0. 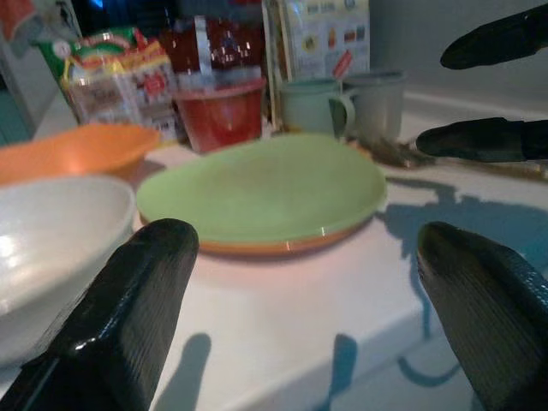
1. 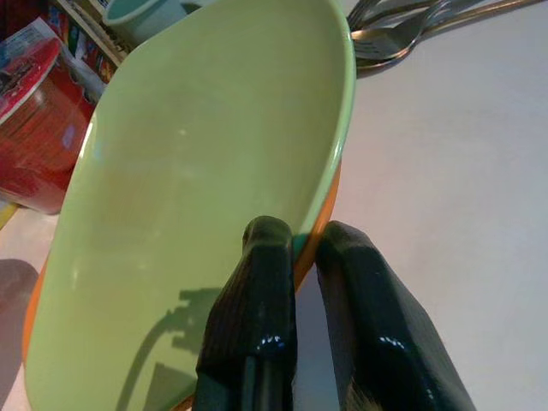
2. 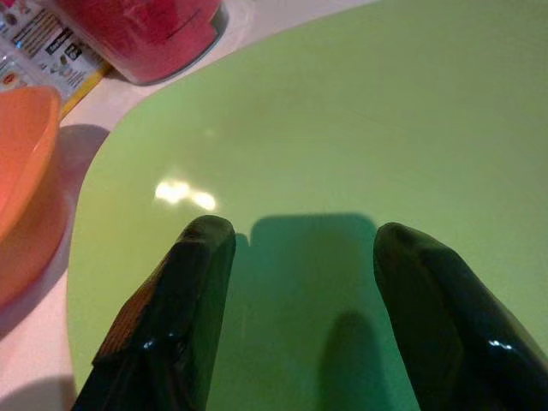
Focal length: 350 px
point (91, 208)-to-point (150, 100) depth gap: 0.033m
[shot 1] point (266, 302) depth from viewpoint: 0.063m
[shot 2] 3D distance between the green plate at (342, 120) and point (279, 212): 0.050m
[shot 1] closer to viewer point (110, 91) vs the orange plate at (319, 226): the orange plate at (319, 226)
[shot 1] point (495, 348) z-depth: 0.120m
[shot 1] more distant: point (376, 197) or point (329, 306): point (376, 197)
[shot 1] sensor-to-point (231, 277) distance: 0.075m
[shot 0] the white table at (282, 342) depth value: 0.198m
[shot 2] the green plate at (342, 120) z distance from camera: 0.150m
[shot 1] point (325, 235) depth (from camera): 0.087m
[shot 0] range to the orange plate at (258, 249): 0.244m
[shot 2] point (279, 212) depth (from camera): 0.138m
